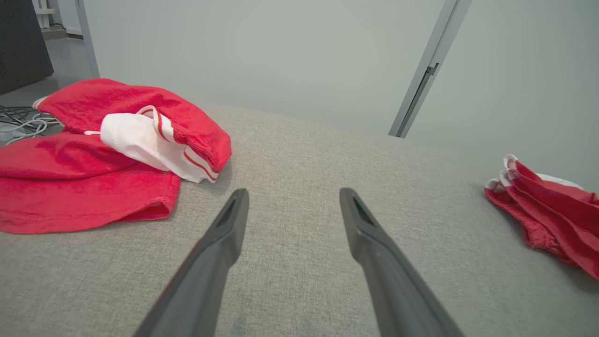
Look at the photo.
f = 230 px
Query: Range to the surface at x=56, y=173? No need to be exact. Answer in a sentence.
Result: It's about 205 millimetres away.
Query: What's the distance from my viewpoint to the surface at x=414, y=87? No need to be exact. Tell me briefly.
Result: Approximately 613 millimetres.
Query: Range to the surface at x=366, y=179? No need to be exact. Tell me briefly.
Result: 284 millimetres or so.
